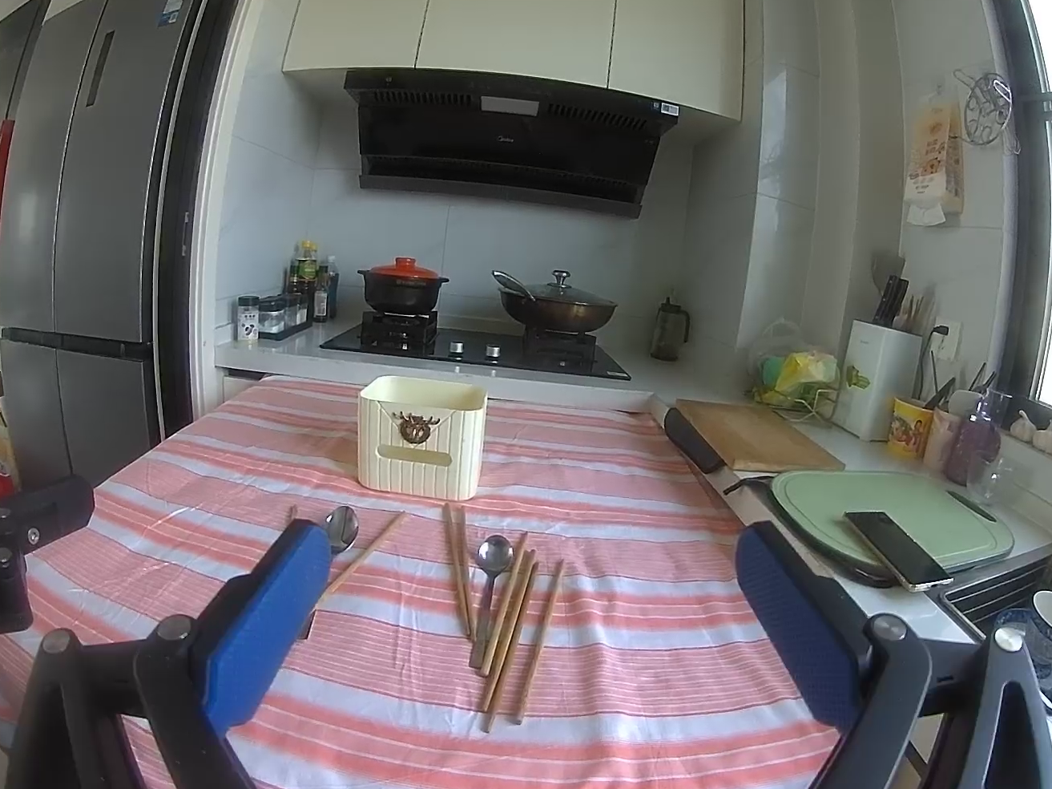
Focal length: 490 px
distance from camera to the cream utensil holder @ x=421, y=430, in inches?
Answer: About 23.4 in
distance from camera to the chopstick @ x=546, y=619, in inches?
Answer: About 16.4 in
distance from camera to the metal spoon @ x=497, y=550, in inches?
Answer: About 19.5 in
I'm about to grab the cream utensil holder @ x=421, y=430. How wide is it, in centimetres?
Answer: About 16.1 cm
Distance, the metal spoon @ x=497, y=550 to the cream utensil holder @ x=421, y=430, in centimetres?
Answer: About 18.3 cm
